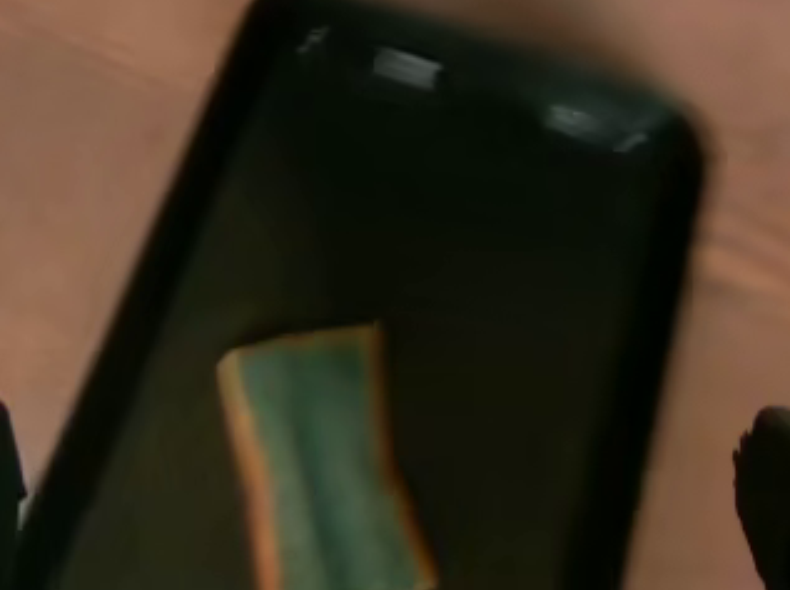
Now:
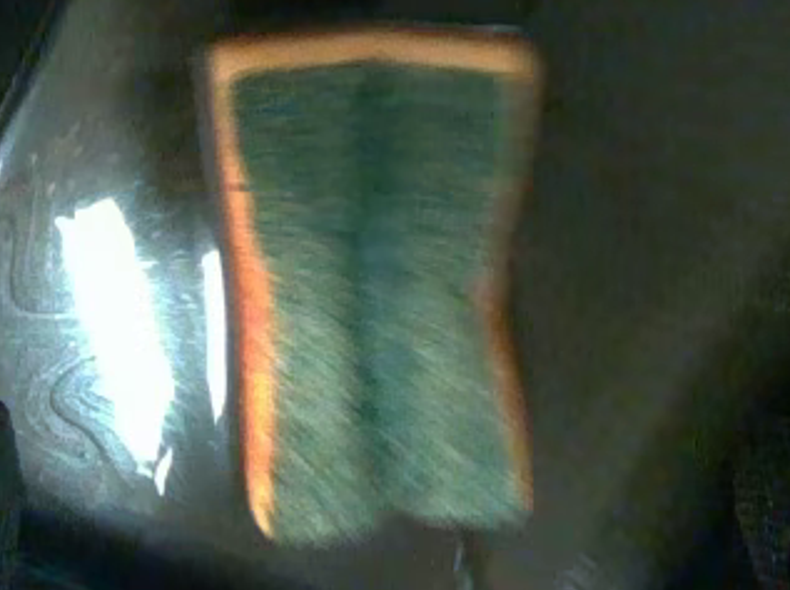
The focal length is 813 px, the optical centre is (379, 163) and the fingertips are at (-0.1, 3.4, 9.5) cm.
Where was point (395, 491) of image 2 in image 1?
[349, 580]
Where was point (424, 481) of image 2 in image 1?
[365, 570]
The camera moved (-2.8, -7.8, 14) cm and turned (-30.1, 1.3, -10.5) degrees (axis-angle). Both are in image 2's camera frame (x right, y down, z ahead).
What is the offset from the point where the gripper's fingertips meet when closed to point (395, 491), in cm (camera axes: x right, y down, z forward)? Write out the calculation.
Match in image 1: (349, 580)
Lens distortion: small
Without the rotation = (349, 580) rotated by (30.1, -1.3, 10.5) degrees = (304, 111)
Shift in y = 111 − 491 = -380 px
Pixels from centre = 111 − 163 = -52 px
Depth = (focal length × move down − pixels from centre × move ahead) ÷ shift = (813 × (-7.8) − (-52) × 14) ÷ (-380) = (-6341.4 − (-728)) ÷ (-380) = -5613.4 ÷ (-380) = 14.8 cm
Right of the camera = (x − centre x) × depth ÷ focal length = (395 − 379) × 14.8 ÷ 813 = 0.3 cm
Down from the camera = (y − centre y) × depth ÷ focal length = (491 − 163) × 14.8 ÷ 813 = 6.0 cm
From the fingertips = (right, down, depth) − fingertips = (0.3, 6.0, 14.8) − (-0.1, 3.4, 9.5) = (0.4, 2.6, 5.3) cm
Would the fingertips close on that exact spot? no
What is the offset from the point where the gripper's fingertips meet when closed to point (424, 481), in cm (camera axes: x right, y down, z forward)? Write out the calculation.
Match in image 1: (365, 570)
Lens distortion: small
Without the rotation = (365, 570) rotated by (30.1, -1.3, 10.5) degrees = (319, 106)
Shift in y = 106 − 481 = -375 px
Pixels from centre = 106 − 163 = -57 px
Depth = (focal length × move down − pixels from centre × move ahead) ÷ shift = (813 × (-7.8) − (-57) × 14) ÷ (-375) = (-6341.4 − (-798)) ÷ (-375) = -5543.4 ÷ (-375) = 14.8 cm
Right of the camera = (x − centre x) × depth ÷ focal length = (424 − 379) × 14.8 ÷ 813 = 0.8 cm
Down from the camera = (y − centre y) × depth ÷ focal length = (481 − 163) × 14.8 ÷ 813 = 5.8 cm
From the fingertips = (right, down, depth) − fingertips = (0.8, 5.8, 14.8) − (-0.1, 3.4, 9.5) = (0.9, 2.4, 5.3) cm
Would the fingertips close on that exact spot? no
